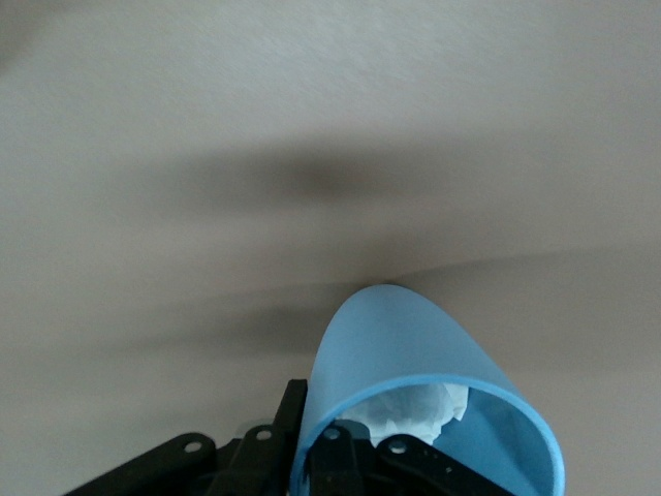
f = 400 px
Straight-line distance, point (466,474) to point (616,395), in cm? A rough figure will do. 20 centimetres
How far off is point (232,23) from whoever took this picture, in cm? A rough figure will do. 17 centimetres
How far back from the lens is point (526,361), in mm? 232 millimetres
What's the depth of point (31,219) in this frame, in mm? 200 millimetres
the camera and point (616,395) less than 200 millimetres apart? no
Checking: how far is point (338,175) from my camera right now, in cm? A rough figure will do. 19 centimetres
